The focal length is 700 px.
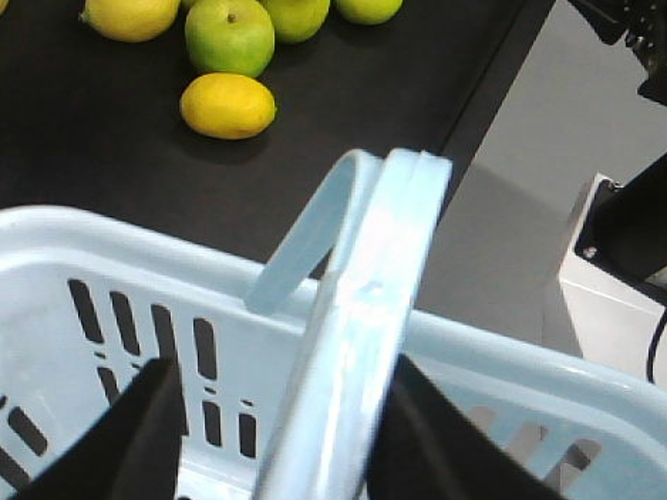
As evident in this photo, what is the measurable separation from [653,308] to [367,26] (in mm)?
396

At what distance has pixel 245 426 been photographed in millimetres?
318

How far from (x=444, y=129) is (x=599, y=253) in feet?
0.74

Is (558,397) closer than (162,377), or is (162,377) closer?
(162,377)

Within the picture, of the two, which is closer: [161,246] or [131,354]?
[161,246]

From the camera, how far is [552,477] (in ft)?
0.91

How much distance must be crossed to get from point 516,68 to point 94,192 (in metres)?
0.39

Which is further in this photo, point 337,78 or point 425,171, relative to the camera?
point 337,78

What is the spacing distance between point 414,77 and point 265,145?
180 mm

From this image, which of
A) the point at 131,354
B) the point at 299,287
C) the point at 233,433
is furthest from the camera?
the point at 233,433

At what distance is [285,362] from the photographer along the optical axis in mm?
264

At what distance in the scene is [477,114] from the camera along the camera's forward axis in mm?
612

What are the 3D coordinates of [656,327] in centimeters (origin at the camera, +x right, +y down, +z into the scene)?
(20.9, 5.0, 48.3)

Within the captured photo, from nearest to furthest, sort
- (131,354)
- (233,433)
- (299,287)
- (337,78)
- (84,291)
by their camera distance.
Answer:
(299,287)
(84,291)
(131,354)
(233,433)
(337,78)

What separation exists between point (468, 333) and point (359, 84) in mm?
489

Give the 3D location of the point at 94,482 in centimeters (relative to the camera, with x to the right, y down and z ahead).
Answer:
(-2.7, 2.6, 7.8)

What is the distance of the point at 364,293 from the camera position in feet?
0.36

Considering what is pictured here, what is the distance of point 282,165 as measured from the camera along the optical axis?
62.2cm

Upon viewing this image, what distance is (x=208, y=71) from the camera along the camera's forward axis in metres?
0.61

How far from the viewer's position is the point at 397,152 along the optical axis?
121mm

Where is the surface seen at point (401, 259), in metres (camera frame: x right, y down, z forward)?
(0.011, 0.001, 0.112)

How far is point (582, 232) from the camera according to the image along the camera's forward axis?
50.6cm

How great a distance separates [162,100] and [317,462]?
570 mm
